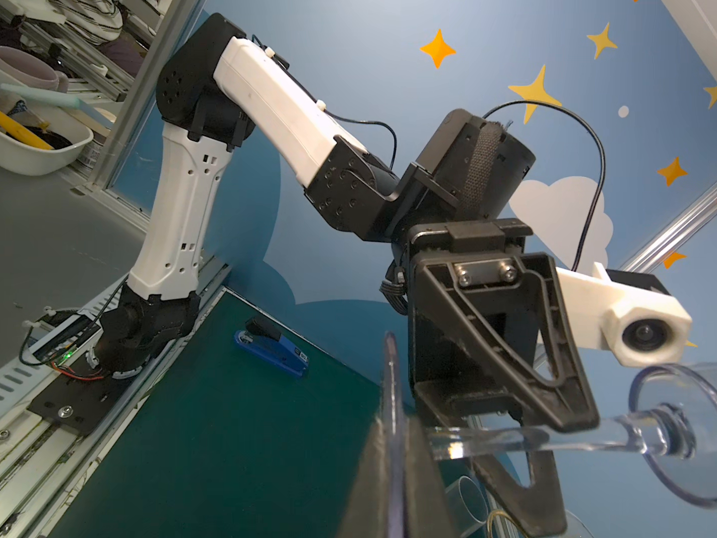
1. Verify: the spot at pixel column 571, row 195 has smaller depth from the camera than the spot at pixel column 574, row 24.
no
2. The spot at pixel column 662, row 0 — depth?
531 mm
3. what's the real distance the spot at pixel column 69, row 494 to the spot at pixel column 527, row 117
848 mm
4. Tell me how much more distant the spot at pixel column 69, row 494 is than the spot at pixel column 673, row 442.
287 mm
